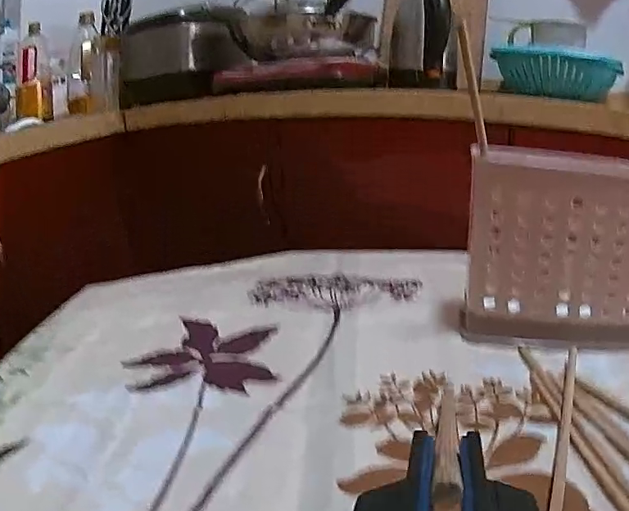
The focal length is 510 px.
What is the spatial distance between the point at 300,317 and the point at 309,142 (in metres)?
0.432

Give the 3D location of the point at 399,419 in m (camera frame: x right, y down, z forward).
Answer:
(0.049, 0.098, 0.289)

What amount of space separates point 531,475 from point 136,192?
0.915m

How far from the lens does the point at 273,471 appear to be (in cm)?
25.4

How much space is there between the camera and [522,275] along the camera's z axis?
0.347m

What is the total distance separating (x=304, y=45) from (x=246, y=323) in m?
0.702

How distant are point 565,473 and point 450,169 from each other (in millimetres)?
561

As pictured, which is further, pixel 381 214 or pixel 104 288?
pixel 381 214

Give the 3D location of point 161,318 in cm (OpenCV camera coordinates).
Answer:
(-14.3, 5.4, 45.1)

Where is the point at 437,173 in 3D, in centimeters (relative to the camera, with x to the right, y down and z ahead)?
(17.9, -12.5, 73.2)

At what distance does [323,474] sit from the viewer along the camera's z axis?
24.8 cm

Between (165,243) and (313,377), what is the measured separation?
2.334 feet

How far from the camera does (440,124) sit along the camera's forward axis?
0.708 m

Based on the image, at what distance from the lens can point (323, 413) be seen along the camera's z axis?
30.1cm

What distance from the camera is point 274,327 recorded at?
0.419m

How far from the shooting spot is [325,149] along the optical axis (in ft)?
2.595

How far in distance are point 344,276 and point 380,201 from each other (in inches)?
10.84

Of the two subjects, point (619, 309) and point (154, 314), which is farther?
point (154, 314)

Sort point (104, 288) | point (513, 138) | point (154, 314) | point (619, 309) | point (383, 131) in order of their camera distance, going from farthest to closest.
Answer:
point (383, 131) → point (513, 138) → point (104, 288) → point (154, 314) → point (619, 309)

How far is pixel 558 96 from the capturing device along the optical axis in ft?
2.950

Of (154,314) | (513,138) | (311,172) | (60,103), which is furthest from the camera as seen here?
(60,103)

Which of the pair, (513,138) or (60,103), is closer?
(513,138)

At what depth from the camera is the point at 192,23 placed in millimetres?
1028
